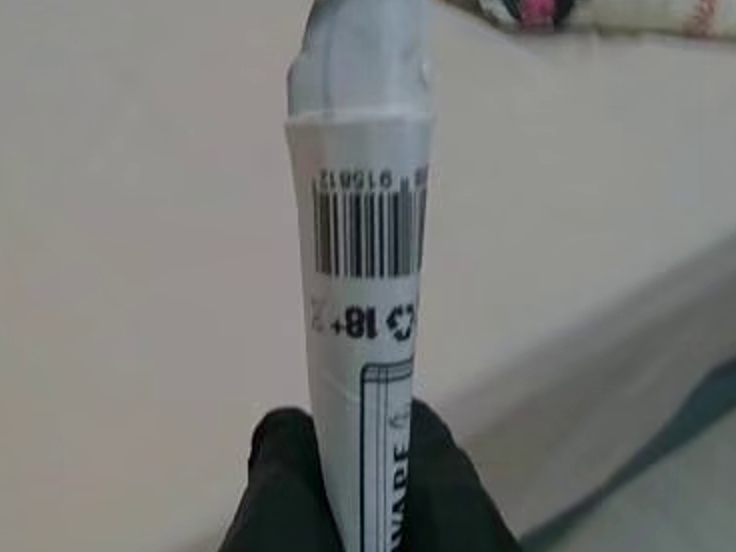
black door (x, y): No black door in this image.
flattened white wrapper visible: Yes.
